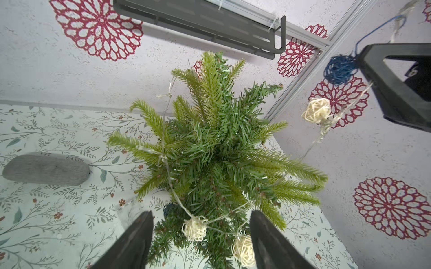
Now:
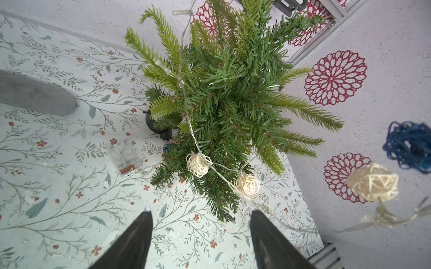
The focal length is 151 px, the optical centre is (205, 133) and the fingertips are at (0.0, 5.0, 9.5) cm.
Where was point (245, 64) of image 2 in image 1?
[220, 131]
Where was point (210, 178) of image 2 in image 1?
[211, 239]
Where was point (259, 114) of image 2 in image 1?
[241, 175]
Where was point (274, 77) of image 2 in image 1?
[251, 137]
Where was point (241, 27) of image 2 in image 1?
[209, 104]
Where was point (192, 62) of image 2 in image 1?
[175, 135]
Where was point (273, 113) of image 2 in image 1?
[255, 174]
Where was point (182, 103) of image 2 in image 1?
[167, 176]
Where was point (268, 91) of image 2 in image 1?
[248, 151]
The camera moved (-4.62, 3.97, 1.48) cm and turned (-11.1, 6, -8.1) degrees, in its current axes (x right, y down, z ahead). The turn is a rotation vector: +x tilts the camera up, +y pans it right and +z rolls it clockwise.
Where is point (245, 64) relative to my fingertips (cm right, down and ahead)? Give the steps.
Match in image 1: (220, 131)
Lens distortion: small, but non-square pixels can throw off triangulation
Depth ≈ 18.5 cm
Right of the camera ≈ 4.9 cm
Down from the camera ≈ -7.9 cm
Offset = (right, down, depth) − fingertips = (4.9, -7.9, 18.5) − (0.0, 5.0, 9.5) = (4.9, -12.9, 9.0) cm
Would closing now pinch that exact spot? no
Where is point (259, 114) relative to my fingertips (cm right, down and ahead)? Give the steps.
Match in image 1: (241, 175)
Lens distortion: small
With the camera's turn undone = (241, 175) rotated by (11.1, -6, 8.1) degrees = (220, 148)
Disparity in x = 220 − 259 = -39 px
Pixels from centre = 220 − 205 = 15 px
Depth = (focal length × move right − pixels from centre × move ahead) ÷ disparity = (151 × (-4.62) − 15 × 1.48) ÷ (-39) = (-697.62 − 22.2) ÷ (-39) = -719.82 ÷ (-39) = 18.5 cm
Right of the camera ≈ 6.7 cm
Down from the camera ≈ -2.2 cm
Offset = (right, down, depth) − fingertips = (6.7, -2.2, 18.5) − (0.0, 5.0, 9.5) = (6.7, -7.2, 9.0) cm
Would closing now pinch that exact spot? no
